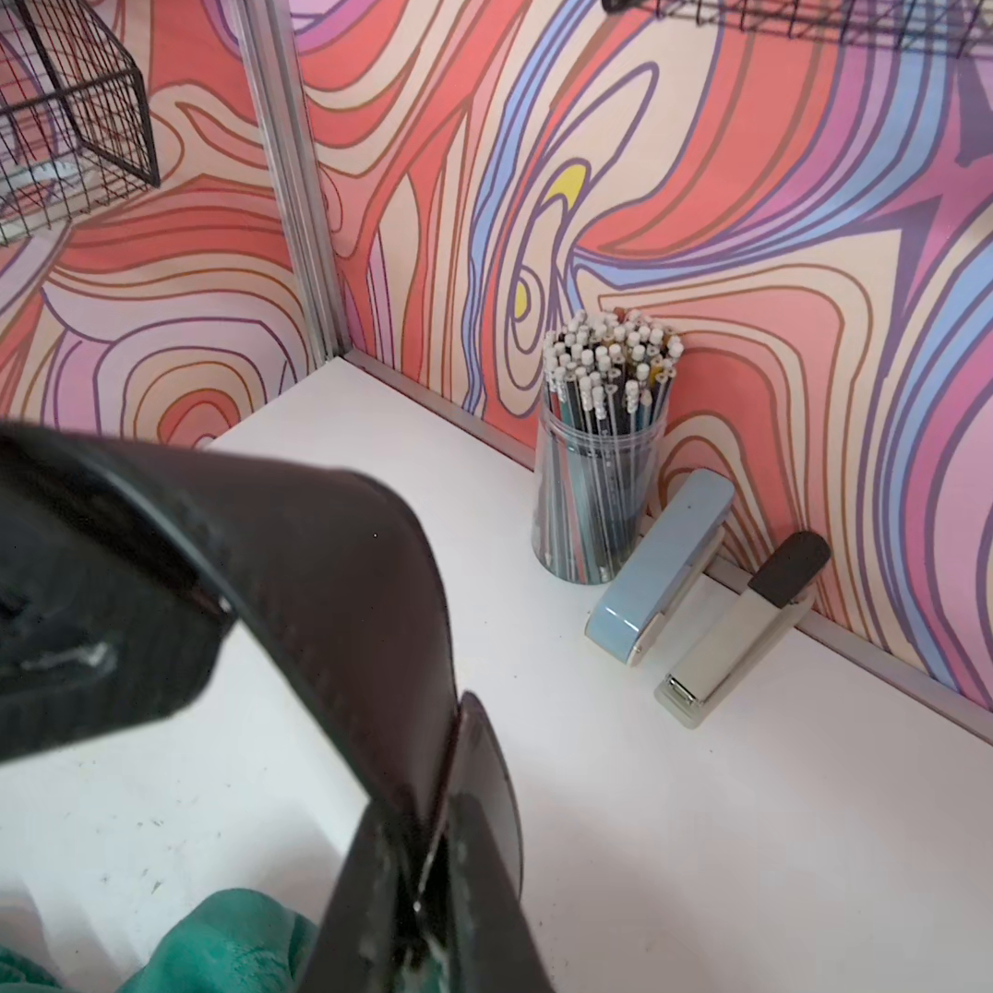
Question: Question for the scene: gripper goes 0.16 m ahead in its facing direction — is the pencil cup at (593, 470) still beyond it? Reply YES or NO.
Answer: YES.

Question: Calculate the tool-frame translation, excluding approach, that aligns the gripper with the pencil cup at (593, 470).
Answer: Shift 107 mm to the right and 95 mm down.

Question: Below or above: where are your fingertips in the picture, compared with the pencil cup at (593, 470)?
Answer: In the picture, the fingertips are below the pencil cup at (593, 470).

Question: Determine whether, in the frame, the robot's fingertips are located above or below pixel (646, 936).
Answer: In the frame, the robot's fingertips are above pixel (646, 936).

